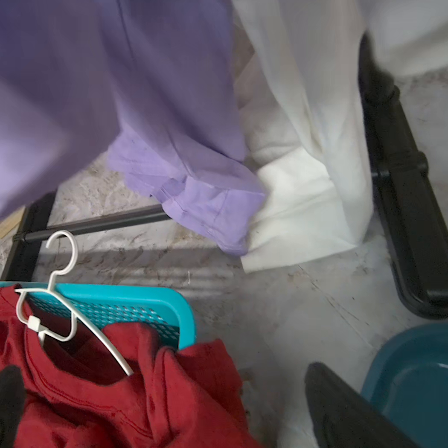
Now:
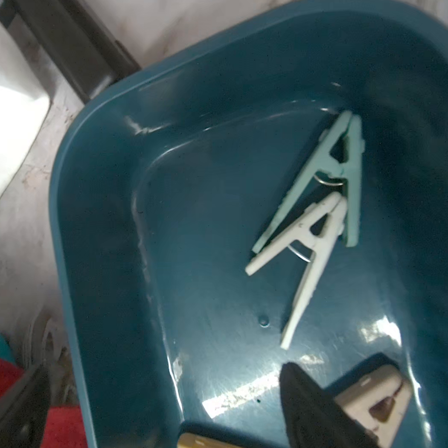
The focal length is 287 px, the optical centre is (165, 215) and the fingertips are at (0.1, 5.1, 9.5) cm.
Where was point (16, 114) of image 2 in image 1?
[324, 235]
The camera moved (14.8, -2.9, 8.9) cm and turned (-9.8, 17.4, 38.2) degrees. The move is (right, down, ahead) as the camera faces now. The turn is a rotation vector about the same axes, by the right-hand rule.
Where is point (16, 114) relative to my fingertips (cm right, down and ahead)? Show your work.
Match in image 1: (324, 235)
Lens distortion: small
Corrected for the turn = (324, 235) rotated by (9.8, -17.4, -38.2) degrees = (197, 121)
Shift in x = 197 - 16 = 181 px
Pixels from centre = 197 - 165 = 32 px
Depth = (focal length · move right - pixels from centre · move ahead) / shift = (287 · 14.8 - 32 · 8.9) / 181 = (4247.6 - 284.8) / 181 = 3962.8 / 181 = 21.9 cm
Right of the camera ≈ -11.4 cm
Down from the camera ≈ -7.3 cm
Offset = (right, down, depth) - fingertips = (-11.4, -7.3, 21.9) - (0.1, 5.1, 9.5) = (-11.5, -12.4, 12.4) cm
Between the fingers? no
